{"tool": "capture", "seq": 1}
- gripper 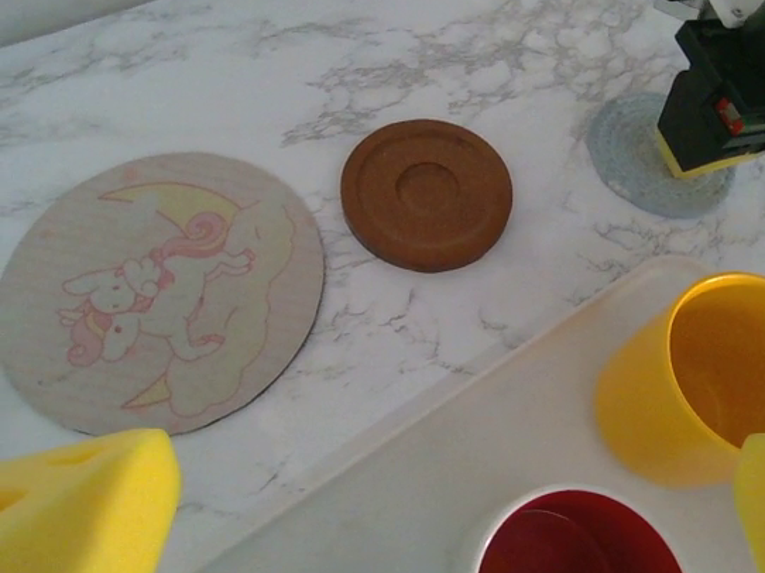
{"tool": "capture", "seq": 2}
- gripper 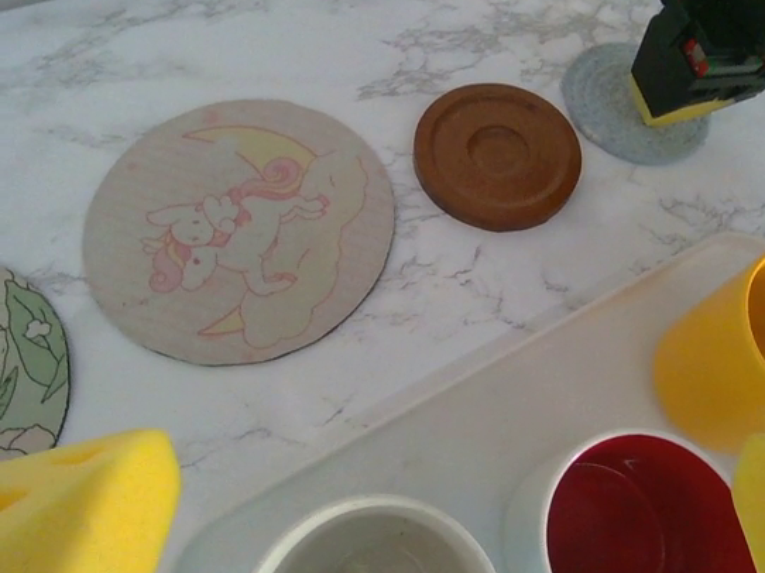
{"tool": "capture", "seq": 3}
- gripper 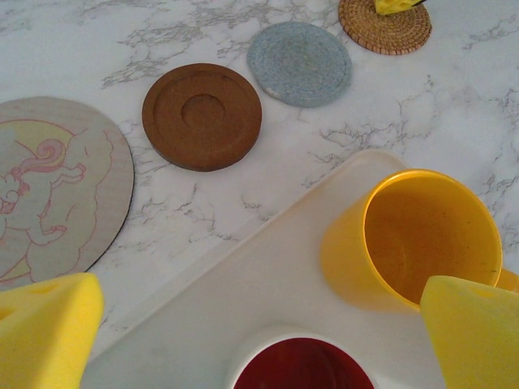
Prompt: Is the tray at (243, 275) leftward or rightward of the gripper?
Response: left

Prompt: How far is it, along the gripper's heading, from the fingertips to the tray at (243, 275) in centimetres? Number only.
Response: 12

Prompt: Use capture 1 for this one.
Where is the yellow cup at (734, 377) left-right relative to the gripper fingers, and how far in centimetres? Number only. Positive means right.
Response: 15

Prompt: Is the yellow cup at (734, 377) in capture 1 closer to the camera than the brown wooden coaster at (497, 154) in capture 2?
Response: Yes.

